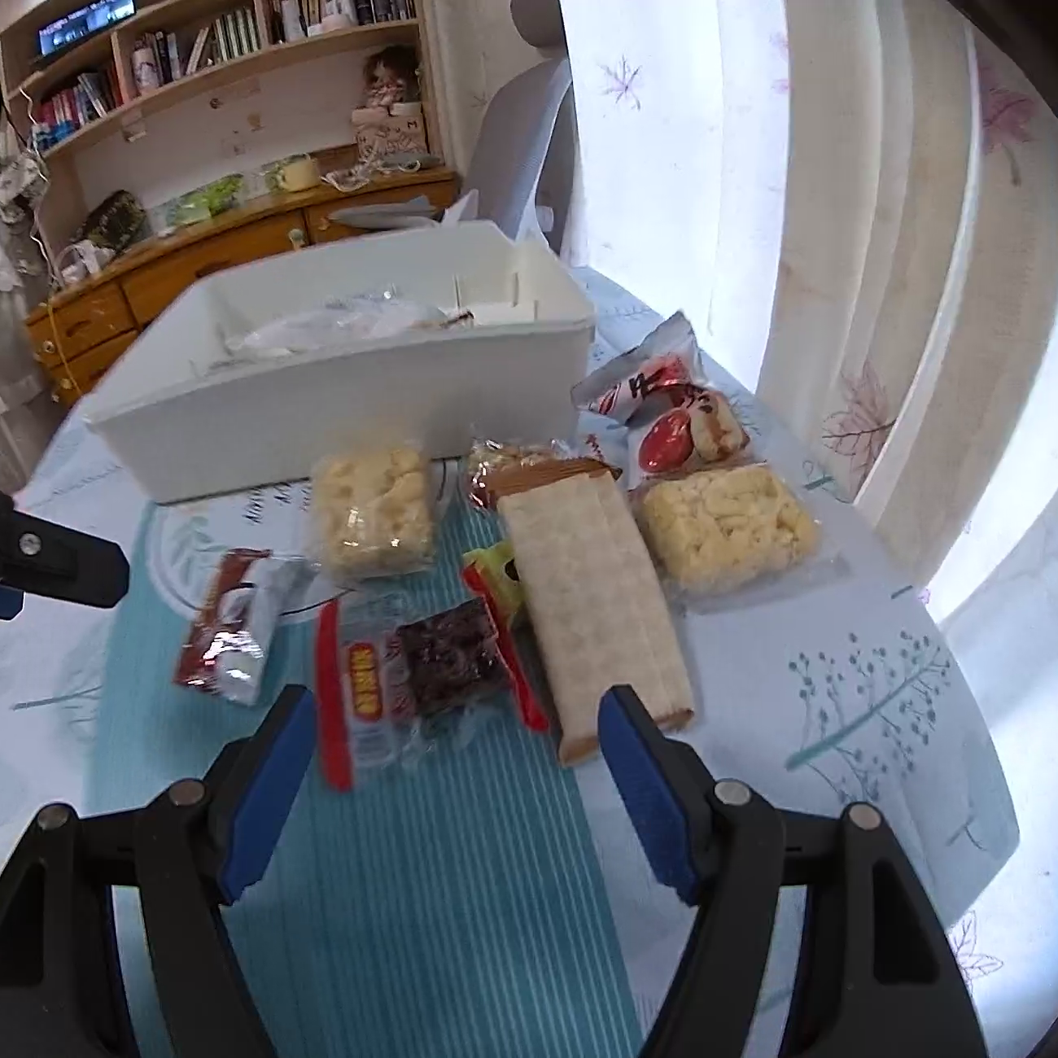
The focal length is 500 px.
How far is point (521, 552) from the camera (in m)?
0.208
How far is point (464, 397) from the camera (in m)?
0.259
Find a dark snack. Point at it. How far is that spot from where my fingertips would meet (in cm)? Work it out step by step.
Where the fingertips would meet: pixel (461, 697), depth: about 12.9 cm
Dark snack: pixel (424, 660), depth: about 19.7 cm
Forward = object depth - fingertip depth = 19.7 - 12.9 = 6.8 cm
Right of the fingertips: about -1.4 cm
Down from the fingertips: about 0.3 cm
Distance = sqrt(forward^2 + right^2 + down^2) = sqrt(6.8^2 + (-1.4)^2 + 0.3^2) = 6.9 cm
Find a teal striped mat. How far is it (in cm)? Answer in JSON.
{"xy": [424, 896], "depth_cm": 15.3}
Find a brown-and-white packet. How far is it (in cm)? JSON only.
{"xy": [233, 631], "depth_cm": 21.9}
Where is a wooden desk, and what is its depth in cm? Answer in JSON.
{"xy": [196, 269], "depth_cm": 92.1}
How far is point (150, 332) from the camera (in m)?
0.313
